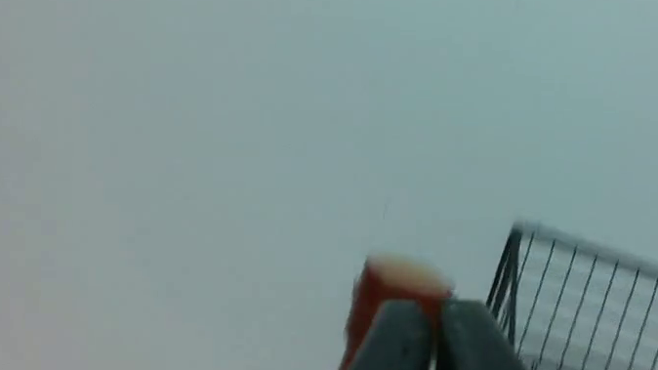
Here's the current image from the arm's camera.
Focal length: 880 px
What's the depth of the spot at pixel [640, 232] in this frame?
56.6 cm
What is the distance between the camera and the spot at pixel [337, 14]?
53.4 cm
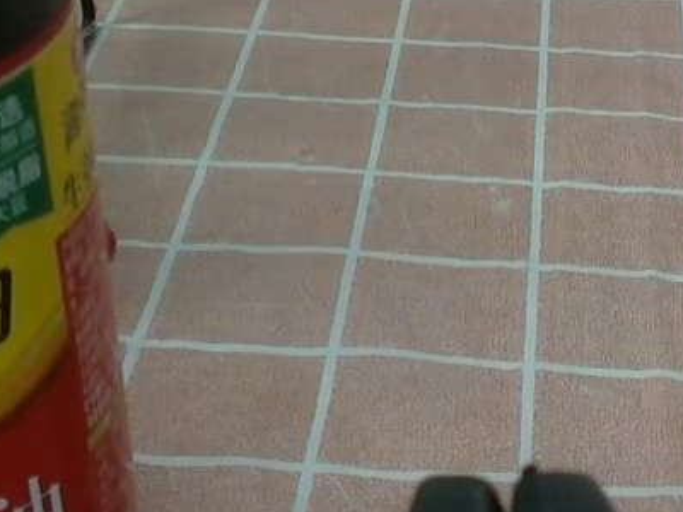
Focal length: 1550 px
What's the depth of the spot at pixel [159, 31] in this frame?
53.3 cm
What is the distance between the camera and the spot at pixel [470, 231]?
43.7 cm
